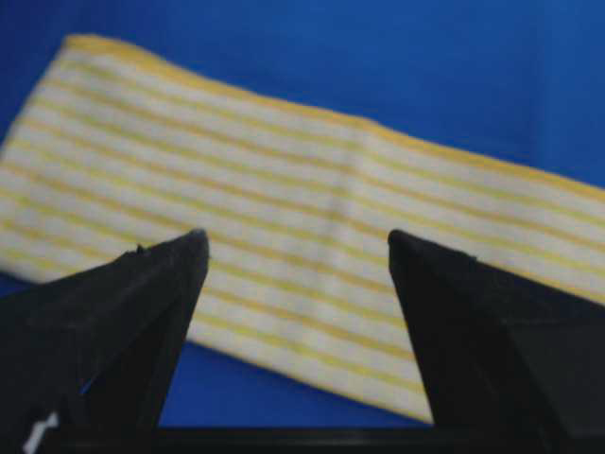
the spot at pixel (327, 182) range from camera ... 299 mm.
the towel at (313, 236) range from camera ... 288 mm.
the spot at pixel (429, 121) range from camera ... 317 mm.
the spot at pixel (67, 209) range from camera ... 289 mm.
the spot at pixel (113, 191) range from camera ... 293 mm.
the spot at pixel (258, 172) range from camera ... 299 mm.
